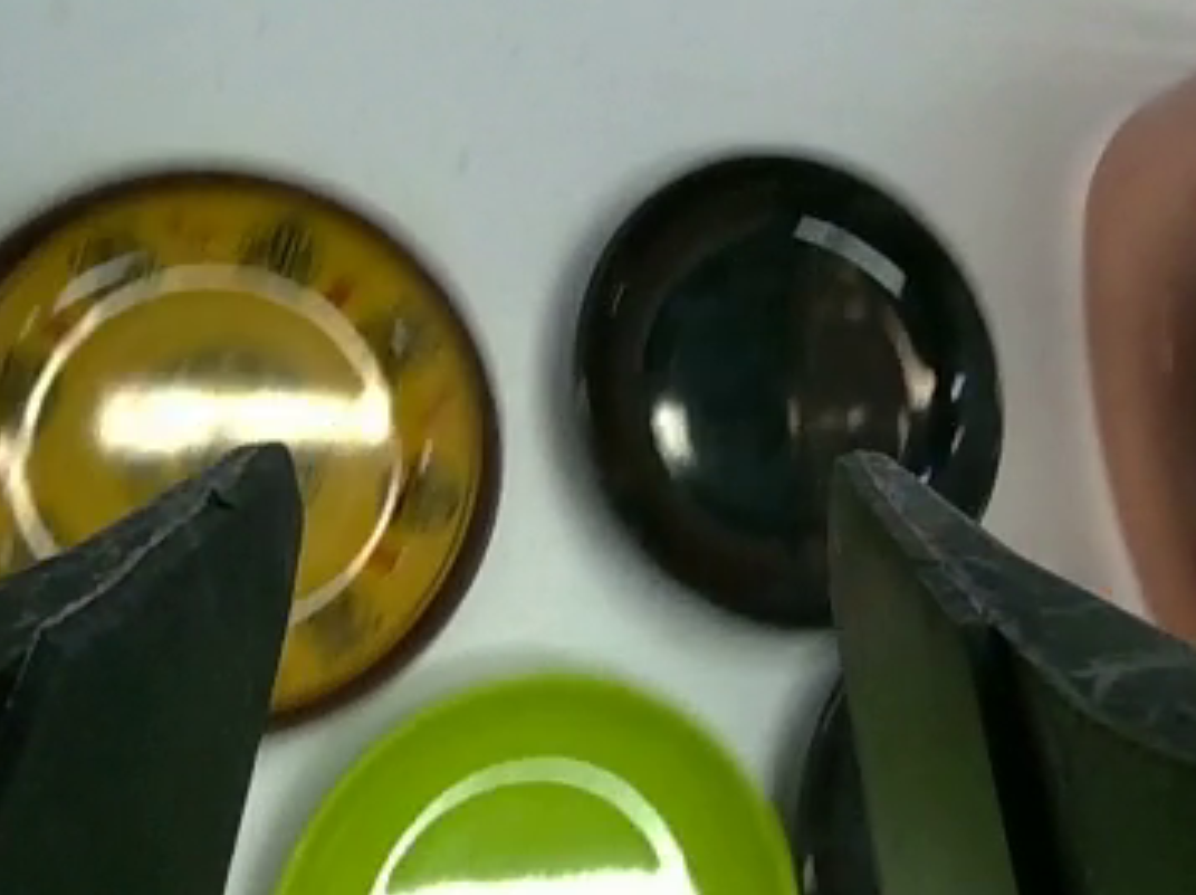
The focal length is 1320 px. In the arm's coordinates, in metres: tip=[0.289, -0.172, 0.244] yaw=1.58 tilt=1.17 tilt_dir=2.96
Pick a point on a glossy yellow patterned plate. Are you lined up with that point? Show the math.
Glossy yellow patterned plate: at (165, 320)
Going straight down, the gripper lands at: (241, 582)
Gap right in the picture ≈ -0.024 m
Gap up in the picture ≈ 0.067 m
Picture right, in the arm's axes = (cos(yaw), sin(yaw)) = (cos(1.58), sin(1.58)) = (-0.009, 1.000)
Picture up, in the arm's axes = (-sin(yaw), cos(yaw)) = (-1.000, -0.009)
Move = gap right * picture right + gap up * picture up = -0.024 * (-0.009, 1.000) + 0.067 * (-1.000, -0.009) = (-0.067, -0.025) m
Goal = tip + move = (0.289, -0.172) + (-0.067, -0.025) = (0.222, -0.197) m
Length of the move = sqrt((-0.067)^2 + (-0.025)^2) = 0.072 m
Lined up (within 0.02 m)? 0.072 >= 0.02, so no
